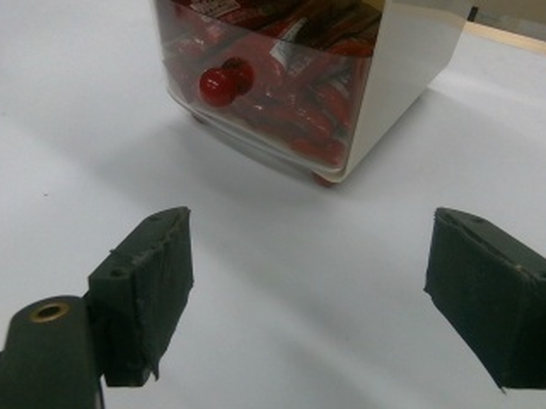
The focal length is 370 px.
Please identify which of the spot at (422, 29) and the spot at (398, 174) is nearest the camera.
spot at (422, 29)
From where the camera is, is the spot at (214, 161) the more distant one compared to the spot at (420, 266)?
Yep.
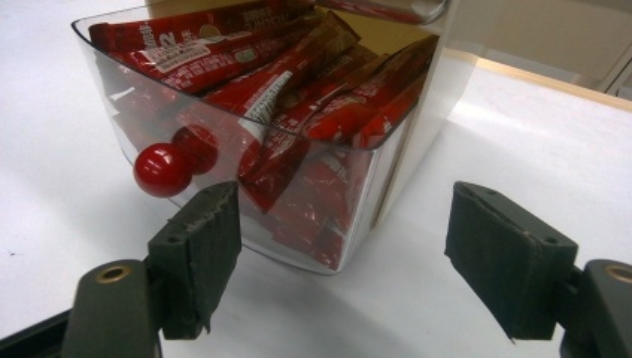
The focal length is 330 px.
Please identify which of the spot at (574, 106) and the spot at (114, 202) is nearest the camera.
spot at (114, 202)
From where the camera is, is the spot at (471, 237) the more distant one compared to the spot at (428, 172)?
Nope.
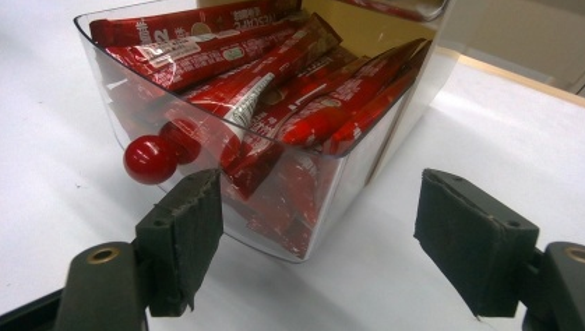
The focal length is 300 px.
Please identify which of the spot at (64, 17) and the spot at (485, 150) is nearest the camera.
spot at (485, 150)
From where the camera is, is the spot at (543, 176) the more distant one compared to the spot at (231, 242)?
Yep.
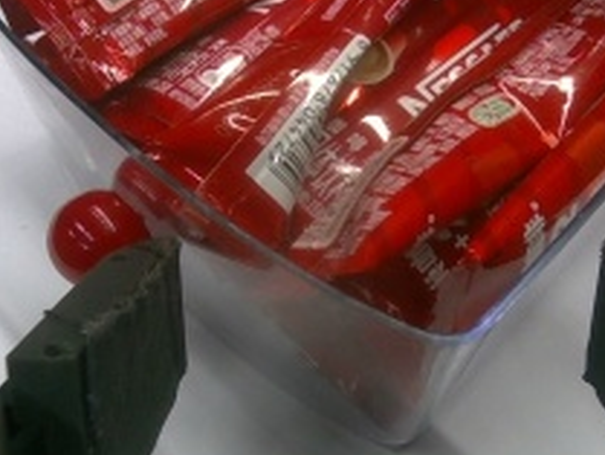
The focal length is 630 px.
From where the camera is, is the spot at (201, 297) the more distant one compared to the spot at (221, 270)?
Yep.
